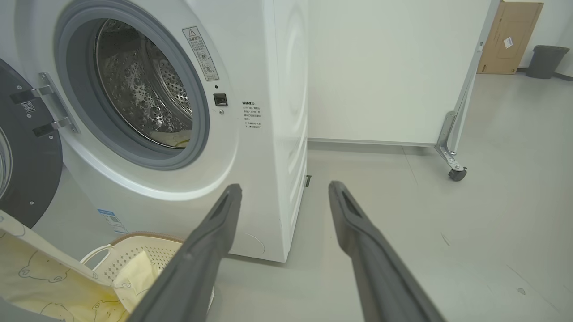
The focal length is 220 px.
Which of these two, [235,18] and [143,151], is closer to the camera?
[235,18]

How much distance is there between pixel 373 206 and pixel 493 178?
51.8 cm

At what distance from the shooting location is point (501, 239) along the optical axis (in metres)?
0.615

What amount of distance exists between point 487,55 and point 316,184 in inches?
101.98

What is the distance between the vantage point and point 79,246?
68.7cm

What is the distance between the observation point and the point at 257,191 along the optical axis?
0.443m

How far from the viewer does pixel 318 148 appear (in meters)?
1.119

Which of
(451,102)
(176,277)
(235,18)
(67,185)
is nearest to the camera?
(176,277)

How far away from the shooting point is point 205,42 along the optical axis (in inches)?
12.61

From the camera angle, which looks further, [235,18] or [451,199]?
[451,199]

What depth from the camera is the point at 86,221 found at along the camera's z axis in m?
0.784

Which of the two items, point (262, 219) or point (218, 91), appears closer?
point (218, 91)

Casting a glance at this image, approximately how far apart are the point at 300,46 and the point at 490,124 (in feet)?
4.385

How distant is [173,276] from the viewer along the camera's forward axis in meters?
0.062

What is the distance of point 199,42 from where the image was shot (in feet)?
1.057

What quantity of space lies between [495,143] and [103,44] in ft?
5.046

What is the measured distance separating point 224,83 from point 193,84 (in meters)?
0.053

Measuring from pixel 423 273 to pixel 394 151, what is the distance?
61.9cm

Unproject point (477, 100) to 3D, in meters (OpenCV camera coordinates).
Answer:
(1.379, -0.428, 1.551)

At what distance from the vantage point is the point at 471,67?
78.9 cm

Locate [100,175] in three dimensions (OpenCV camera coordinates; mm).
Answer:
(-443, 35, 529)

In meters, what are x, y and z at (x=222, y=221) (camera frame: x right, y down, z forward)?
(-0.024, 0.023, 0.084)

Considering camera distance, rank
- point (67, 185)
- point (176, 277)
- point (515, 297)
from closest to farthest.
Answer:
point (176, 277) < point (515, 297) < point (67, 185)
